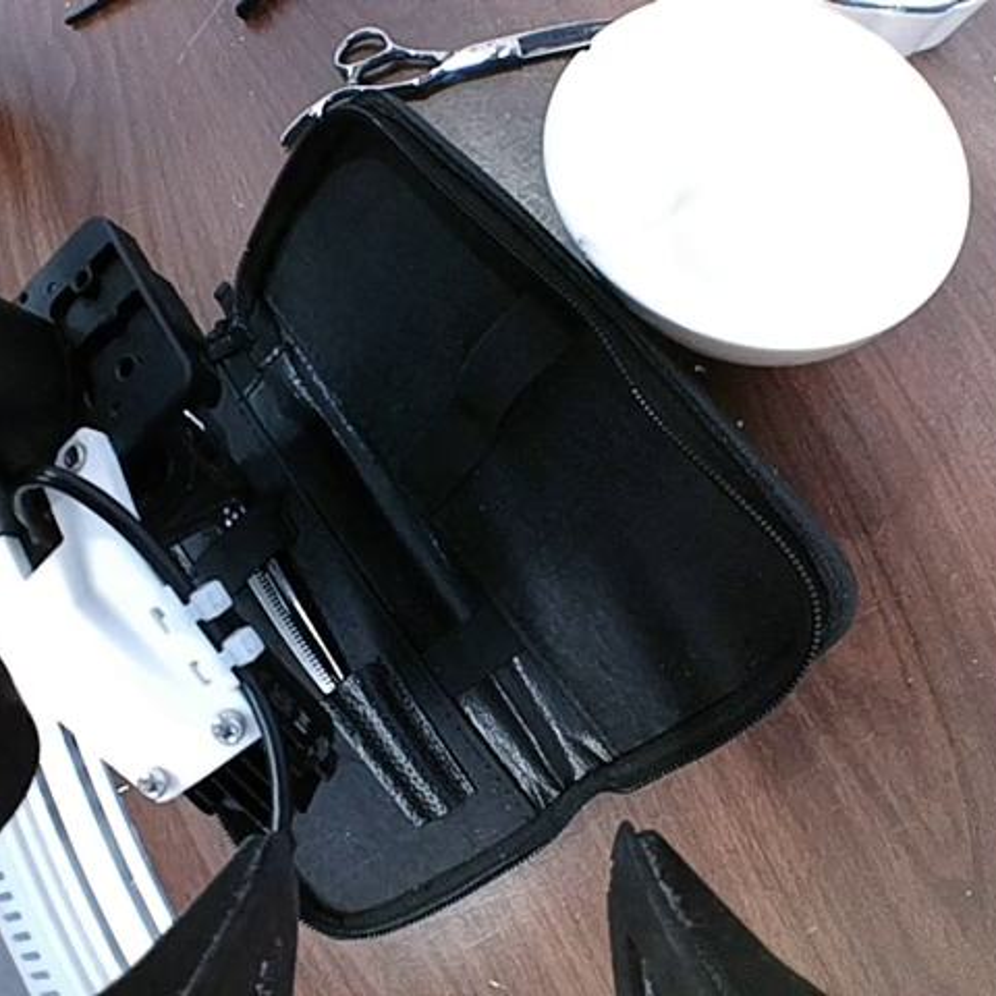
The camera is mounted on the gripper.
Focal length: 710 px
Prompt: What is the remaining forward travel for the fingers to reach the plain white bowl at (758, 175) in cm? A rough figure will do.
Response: 11

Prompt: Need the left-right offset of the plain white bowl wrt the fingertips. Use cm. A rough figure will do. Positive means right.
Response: 8

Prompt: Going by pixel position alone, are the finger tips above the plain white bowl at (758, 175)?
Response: no

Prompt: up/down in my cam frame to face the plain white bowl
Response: up

